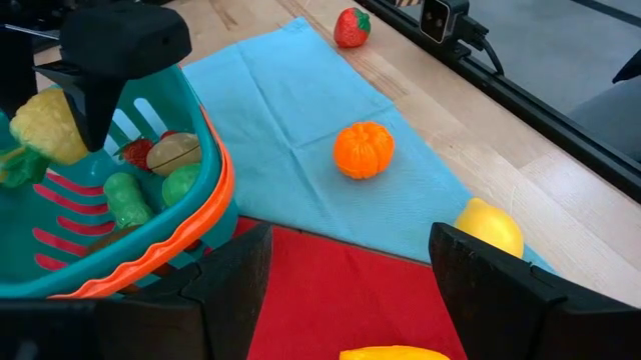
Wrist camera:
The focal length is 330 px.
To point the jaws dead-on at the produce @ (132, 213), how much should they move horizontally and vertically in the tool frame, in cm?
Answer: left 17.4, then down 6.3
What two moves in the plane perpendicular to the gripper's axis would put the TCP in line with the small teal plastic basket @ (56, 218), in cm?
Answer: left 23.8, then down 6.6
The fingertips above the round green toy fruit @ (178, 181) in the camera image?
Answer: no
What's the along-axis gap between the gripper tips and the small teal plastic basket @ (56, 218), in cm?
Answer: 15.0
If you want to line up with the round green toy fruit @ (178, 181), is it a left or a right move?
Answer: left
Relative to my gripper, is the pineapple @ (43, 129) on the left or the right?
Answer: left
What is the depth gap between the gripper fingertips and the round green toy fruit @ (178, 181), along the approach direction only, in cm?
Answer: 15.0
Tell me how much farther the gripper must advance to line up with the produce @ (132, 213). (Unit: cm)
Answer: 15.4
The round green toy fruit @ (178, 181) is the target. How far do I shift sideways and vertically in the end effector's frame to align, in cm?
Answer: left 12.8, then down 3.2
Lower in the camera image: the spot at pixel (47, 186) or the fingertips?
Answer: the fingertips
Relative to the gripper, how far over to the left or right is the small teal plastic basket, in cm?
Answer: left 23.8
